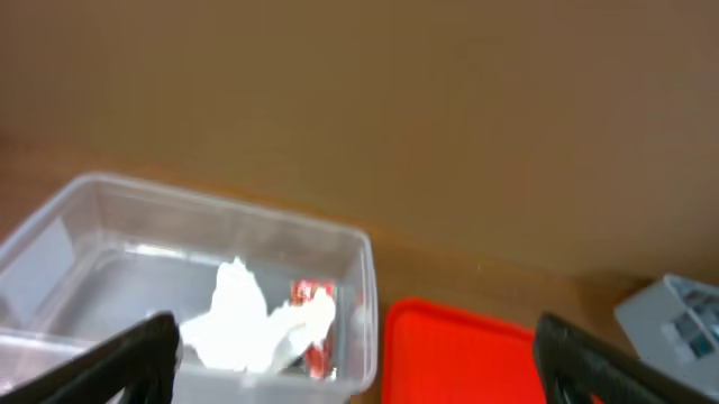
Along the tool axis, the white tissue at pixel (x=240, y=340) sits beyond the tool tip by 19.2 cm.
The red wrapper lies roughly 31.3 cm from the fingertips.
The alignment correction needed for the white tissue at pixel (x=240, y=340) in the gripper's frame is 11.8 cm left and 20.9 cm down.
